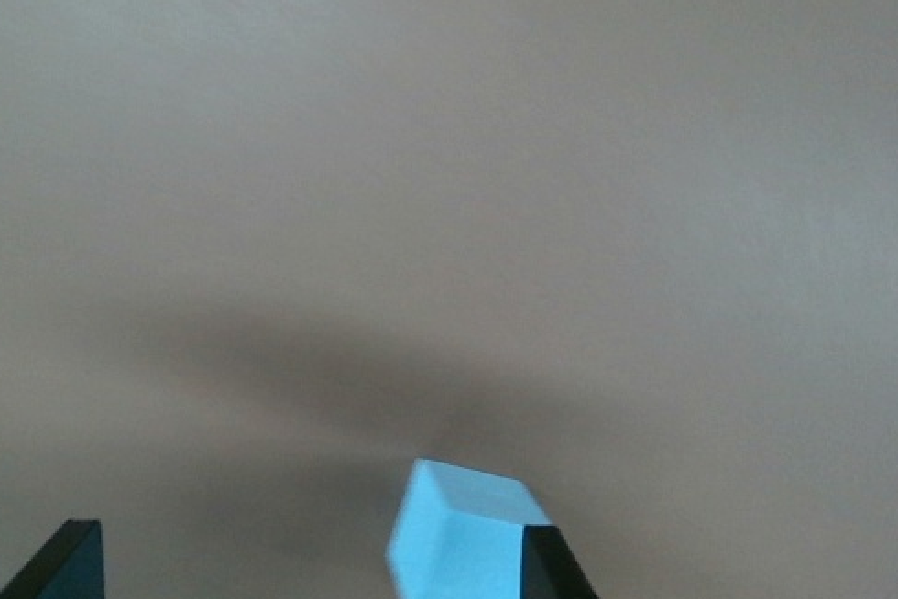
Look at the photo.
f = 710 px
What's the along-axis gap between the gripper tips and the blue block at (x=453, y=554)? 15.8 cm
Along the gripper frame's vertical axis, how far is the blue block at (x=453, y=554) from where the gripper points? 8.5 cm down
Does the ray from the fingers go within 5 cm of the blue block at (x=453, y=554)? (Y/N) N
